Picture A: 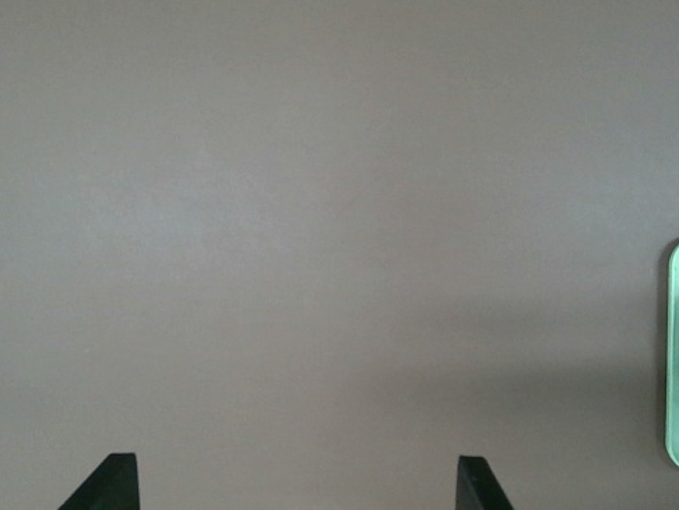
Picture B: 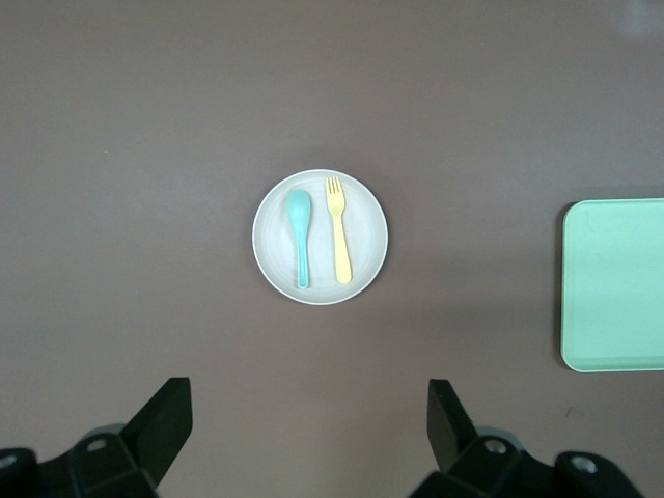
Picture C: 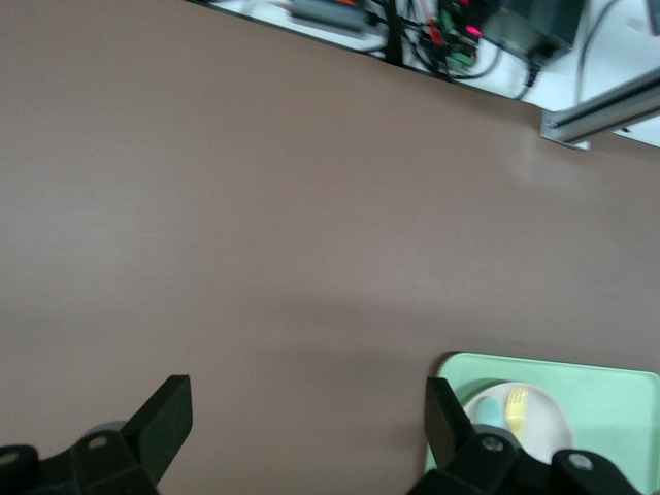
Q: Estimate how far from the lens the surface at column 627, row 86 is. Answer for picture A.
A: ~601 mm
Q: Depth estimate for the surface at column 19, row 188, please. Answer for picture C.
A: ~388 mm
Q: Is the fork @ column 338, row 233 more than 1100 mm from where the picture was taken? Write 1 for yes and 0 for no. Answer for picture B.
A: 0
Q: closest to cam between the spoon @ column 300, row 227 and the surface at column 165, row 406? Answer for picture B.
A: The surface at column 165, row 406
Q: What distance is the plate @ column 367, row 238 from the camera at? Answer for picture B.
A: ~603 mm
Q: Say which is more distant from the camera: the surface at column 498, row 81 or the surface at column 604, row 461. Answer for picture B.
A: The surface at column 498, row 81
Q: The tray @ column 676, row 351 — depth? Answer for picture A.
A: ~596 mm
